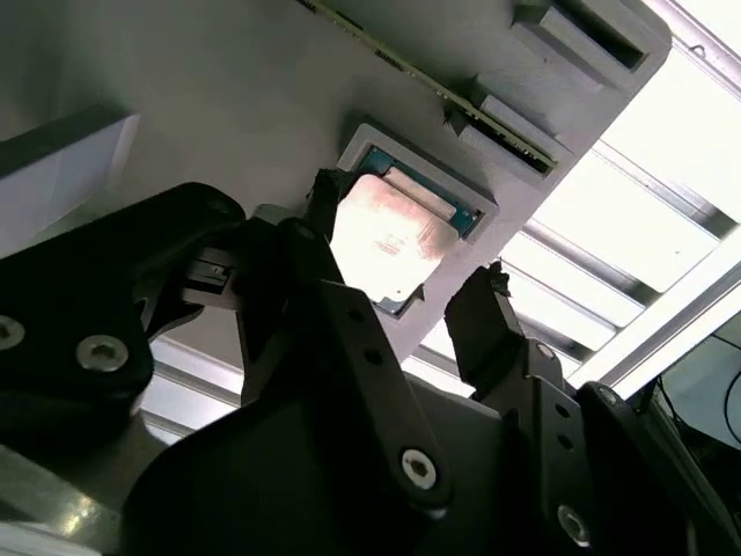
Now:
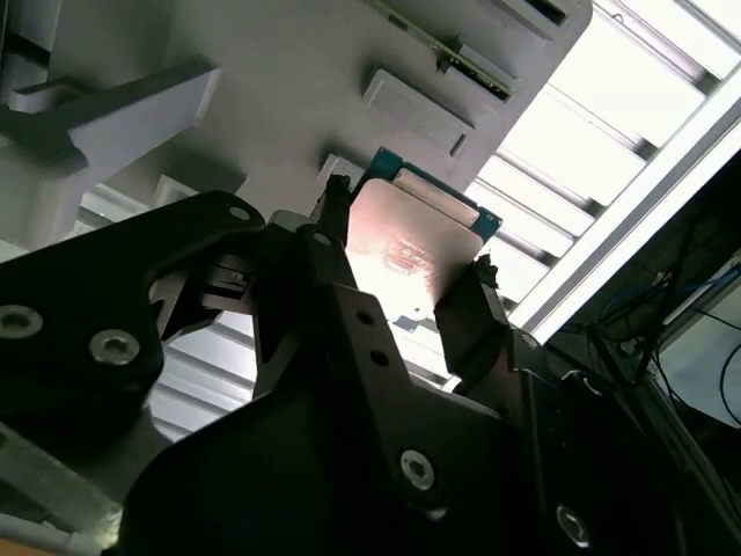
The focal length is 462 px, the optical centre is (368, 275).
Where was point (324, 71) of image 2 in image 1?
[285, 122]
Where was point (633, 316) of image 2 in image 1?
hidden
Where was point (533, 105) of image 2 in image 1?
[573, 168]
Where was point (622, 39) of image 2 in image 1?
[703, 82]
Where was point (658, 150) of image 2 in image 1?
[734, 224]
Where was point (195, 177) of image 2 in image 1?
hidden
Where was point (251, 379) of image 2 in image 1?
hidden
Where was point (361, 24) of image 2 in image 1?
[336, 59]
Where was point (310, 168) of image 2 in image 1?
hidden
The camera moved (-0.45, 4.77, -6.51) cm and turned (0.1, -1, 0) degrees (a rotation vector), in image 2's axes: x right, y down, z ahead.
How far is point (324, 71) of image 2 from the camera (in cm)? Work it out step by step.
In image 1: (285, 122)
Lens distortion: small
With the camera's turn undone = (285, 122) rotated by (-0.1, 1, 0) degrees = (293, 123)
Parallax in y = 123 - 71 = 52 px
Pixels from centre = 123 - 275 = -152 px
Depth = (focal length * move down - pixels from centre * move ahead) / parallax = (462 * 4.77 - (-152) * (-6.51)) / 52 = (2203.74 - 989.52) / 52 = 1214.22 / 52 = 23.4 cm
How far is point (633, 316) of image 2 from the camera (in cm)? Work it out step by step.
In image 1: hidden, so can't triangulate
Depth: about 122.9 cm
